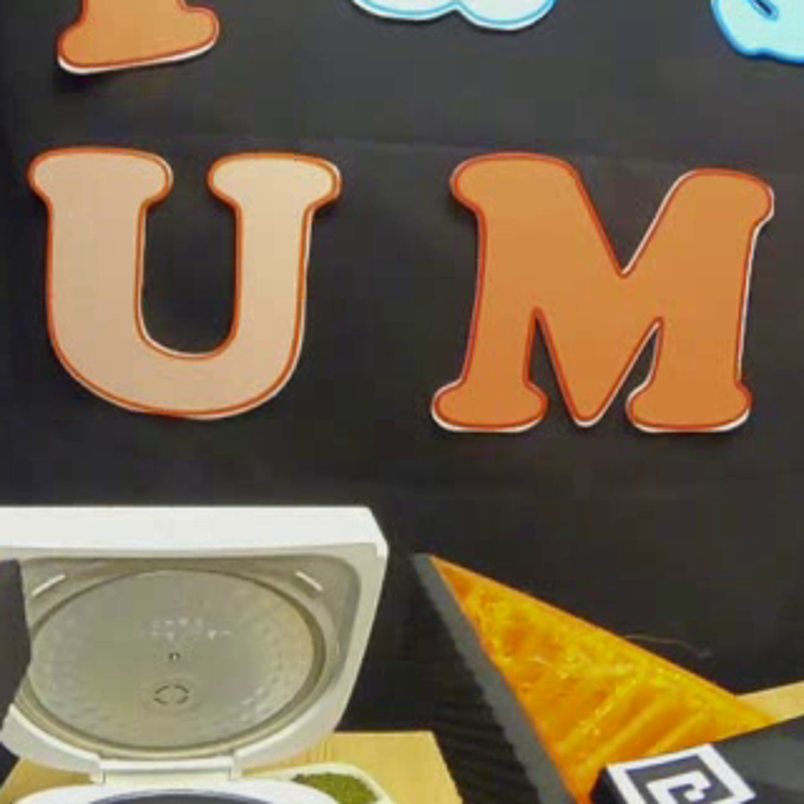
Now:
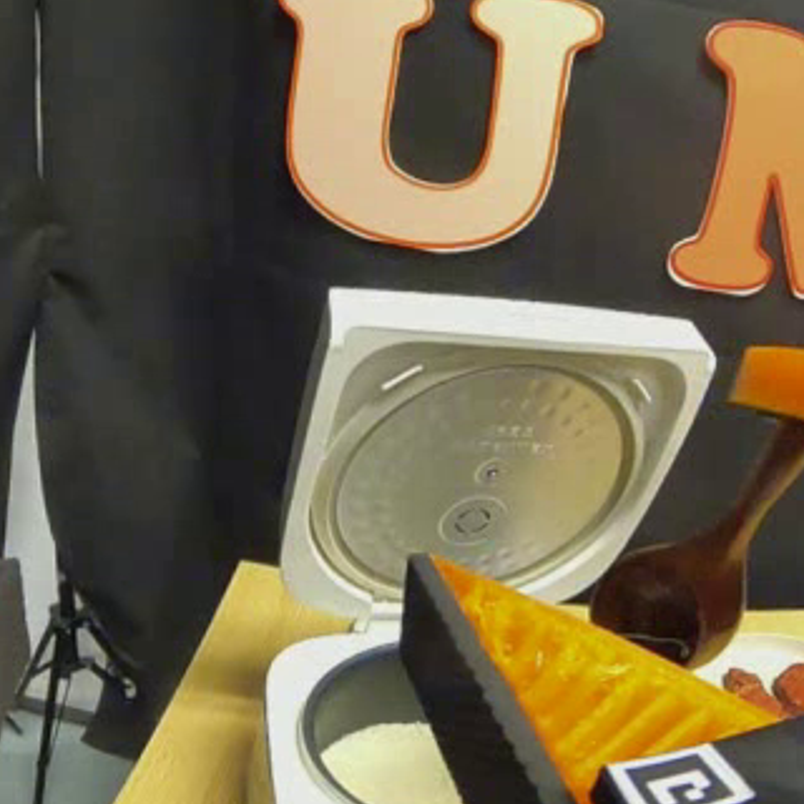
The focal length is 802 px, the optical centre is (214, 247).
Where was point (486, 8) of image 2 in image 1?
[223, 175]
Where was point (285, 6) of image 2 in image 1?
[34, 187]
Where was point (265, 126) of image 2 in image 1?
[32, 305]
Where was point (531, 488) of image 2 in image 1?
[224, 666]
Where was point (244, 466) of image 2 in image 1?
hidden
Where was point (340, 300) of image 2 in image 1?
out of view
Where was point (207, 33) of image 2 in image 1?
out of view
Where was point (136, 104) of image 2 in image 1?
out of view
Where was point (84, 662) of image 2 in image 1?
out of view
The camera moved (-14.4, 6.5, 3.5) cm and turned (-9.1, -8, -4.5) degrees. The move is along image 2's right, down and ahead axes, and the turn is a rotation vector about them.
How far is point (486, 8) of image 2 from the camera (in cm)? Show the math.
Same point in image 1: (223, 175)
Lens distortion: too large to triangulate
Estimated depth ~ 76.1 cm
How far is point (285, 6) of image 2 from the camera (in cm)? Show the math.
Same point in image 1: (34, 187)
Lens distortion: too large to triangulate
Estimated depth ~ 84.1 cm
